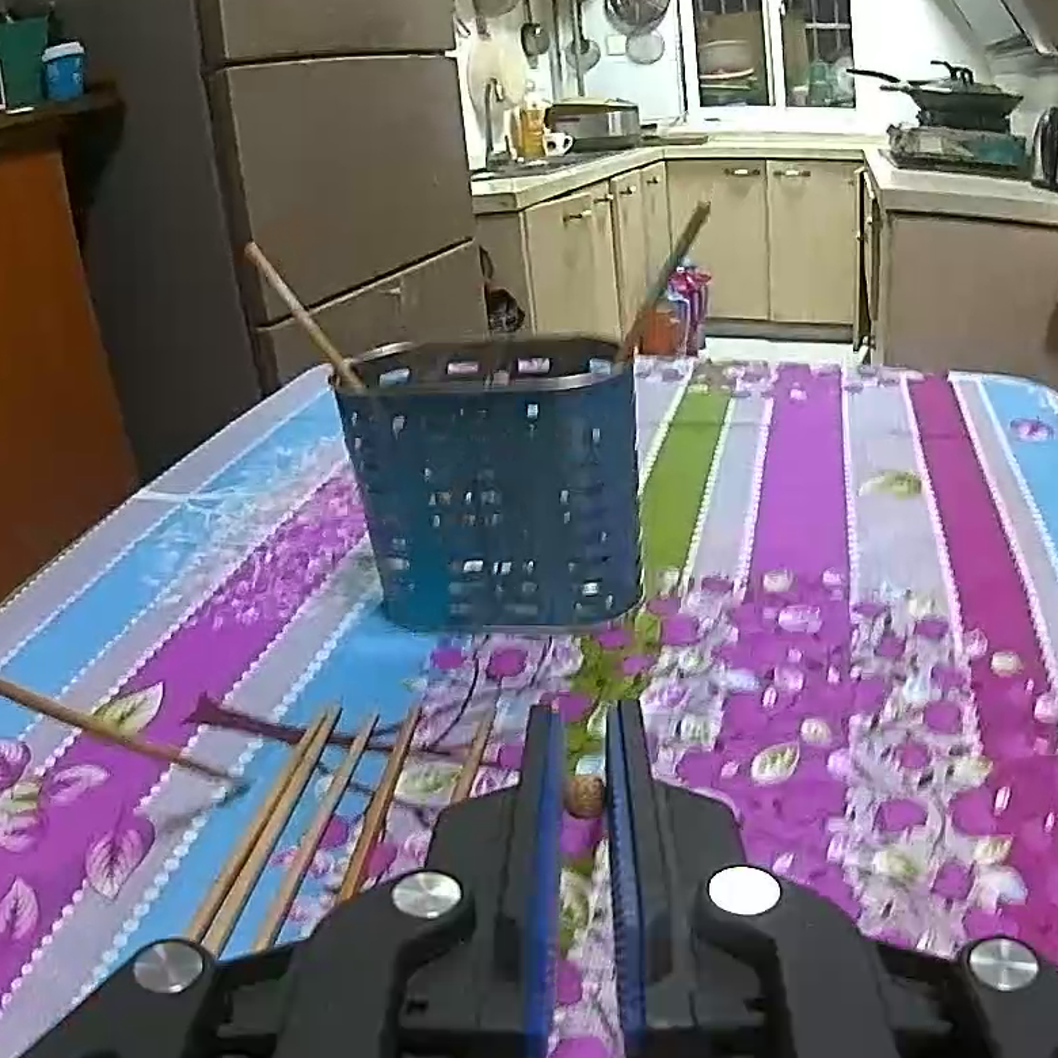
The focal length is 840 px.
> For a two-finger grasp, how wide is the blue perforated utensil holder? No need to be exact.
14 cm
> Quick one: depth of the chopstick at (214, 918)? No need to be exact.
29 cm
> camera to the blue perforated utensil holder distance pls
No need to be exact.
39 cm
